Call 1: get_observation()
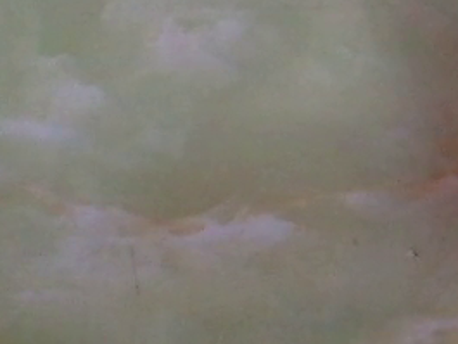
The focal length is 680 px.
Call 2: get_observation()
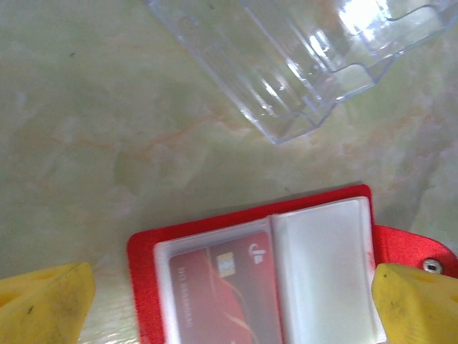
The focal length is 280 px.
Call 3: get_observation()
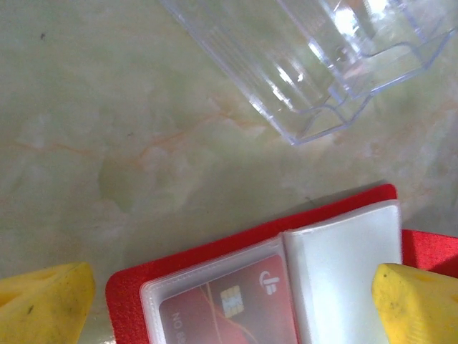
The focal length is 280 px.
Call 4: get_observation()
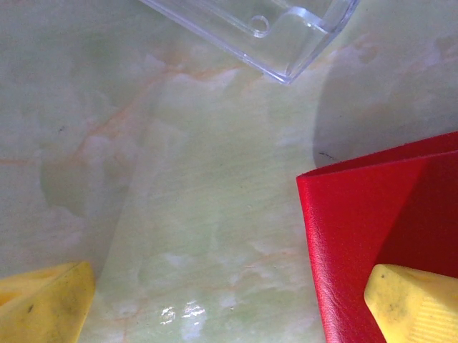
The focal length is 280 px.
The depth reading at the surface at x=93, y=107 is 9.2 cm.
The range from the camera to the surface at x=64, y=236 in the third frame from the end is 11.7 cm.
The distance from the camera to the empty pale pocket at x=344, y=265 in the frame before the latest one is 13.0 cm.
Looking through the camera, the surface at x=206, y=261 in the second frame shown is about 13.5 cm away.
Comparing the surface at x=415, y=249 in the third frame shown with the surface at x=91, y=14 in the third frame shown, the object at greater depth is the surface at x=415, y=249 in the third frame shown.
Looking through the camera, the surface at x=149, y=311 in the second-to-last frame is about 9.7 cm away.
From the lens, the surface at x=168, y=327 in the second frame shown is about 12.8 cm away.
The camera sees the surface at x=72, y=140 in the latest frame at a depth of 9.2 cm.
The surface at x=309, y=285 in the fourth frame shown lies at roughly 10.2 cm from the camera.
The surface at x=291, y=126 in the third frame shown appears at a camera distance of 14.0 cm.
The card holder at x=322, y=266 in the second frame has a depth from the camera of 16.6 cm.
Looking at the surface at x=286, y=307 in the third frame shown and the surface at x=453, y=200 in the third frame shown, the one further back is the surface at x=453, y=200 in the third frame shown.
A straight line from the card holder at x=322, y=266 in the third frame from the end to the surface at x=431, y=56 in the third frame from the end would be 21.5 cm long.
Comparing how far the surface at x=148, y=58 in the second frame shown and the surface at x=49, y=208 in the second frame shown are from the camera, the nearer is the surface at x=49, y=208 in the second frame shown.
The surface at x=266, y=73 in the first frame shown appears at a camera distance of 10.9 cm.
